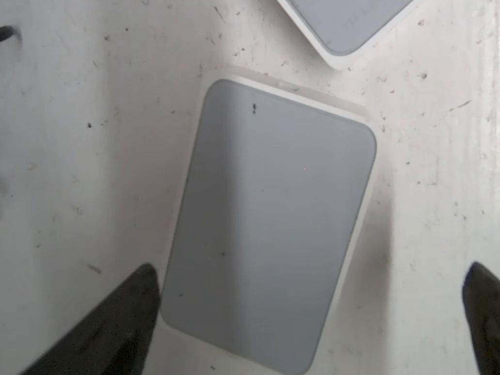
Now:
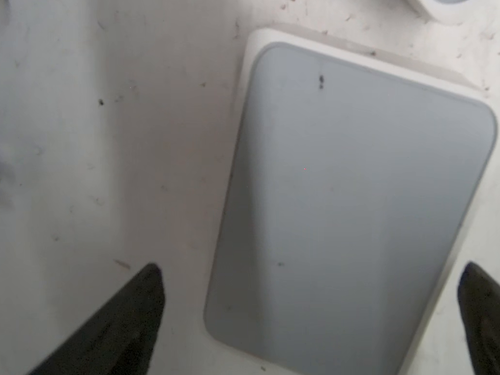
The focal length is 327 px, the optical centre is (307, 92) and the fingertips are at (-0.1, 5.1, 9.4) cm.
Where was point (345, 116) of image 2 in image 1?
[270, 134]
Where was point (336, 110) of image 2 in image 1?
[265, 131]
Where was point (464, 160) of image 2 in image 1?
[355, 171]
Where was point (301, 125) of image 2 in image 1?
[239, 141]
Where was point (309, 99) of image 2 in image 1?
[245, 121]
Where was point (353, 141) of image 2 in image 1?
[277, 153]
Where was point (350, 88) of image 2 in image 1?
[275, 113]
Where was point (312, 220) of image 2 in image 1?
[248, 216]
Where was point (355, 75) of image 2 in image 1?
[278, 104]
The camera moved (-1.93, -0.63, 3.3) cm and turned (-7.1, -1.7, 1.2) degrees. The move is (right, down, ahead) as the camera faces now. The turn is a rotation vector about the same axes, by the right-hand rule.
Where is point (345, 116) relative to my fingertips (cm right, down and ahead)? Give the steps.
Match in image 1: (270, 134)
Lens distortion: small
With the camera's turn undone = (270, 134) rotated by (7.1, 1.7, -1.2) degrees = (281, 94)
Parallax in x = 281 - 345 = -64 px
Pixels from centre = 281 - 307 = -26 px
Depth = (focal length * move right - pixels from centre * move ahead) / parallax = (327 * (-1.93) - (-26) * 3.3) / (-64) = (-631.11 - (-85.8)) / (-64) = -545.31 / (-64) = 8.5 cm
Right of the camera = (x - centre x) * depth / focal length = (345 - 307) * 8.5 / 327 = 1.0 cm
Down from the camera = (y - centre y) * depth / focal length = (116 - 92) * 8.5 / 327 = 0.6 cm
Offset = (right, down, depth) - fingertips = (1.0, 0.6, 8.5) - (-0.1, 5.1, 9.4) = (1.1, -4.5, -0.9) cm
Between the fingers? no
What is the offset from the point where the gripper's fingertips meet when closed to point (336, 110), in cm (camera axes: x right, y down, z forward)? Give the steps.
Match in image 1: (265, 131)
Lens distortion: small
With the camera's turn undone = (265, 131) rotated by (7.1, 1.7, -1.2) degrees = (275, 91)
Parallax in x = 275 - 336 = -61 px
Pixels from centre = 275 - 307 = -32 px
Depth = (focal length * move right - pixels from centre * move ahead) / parallax = (327 * (-1.93) - (-32) * 3.3) / (-61) = (-631.11 - (-105.6)) / (-61) = -525.51 / (-61) = 8.6 cm
Right of the camera = (x - centre x) * depth / focal length = (336 - 307) * 8.6 / 327 = 0.8 cm
Down from the camera = (y - centre y) * depth / focal length = (110 - 92) * 8.6 / 327 = 0.5 cm
Offset = (right, down, depth) - fingertips = (0.8, 0.5, 8.6) - (-0.1, 5.1, 9.4) = (0.9, -4.6, -0.8) cm
Between the fingers? no
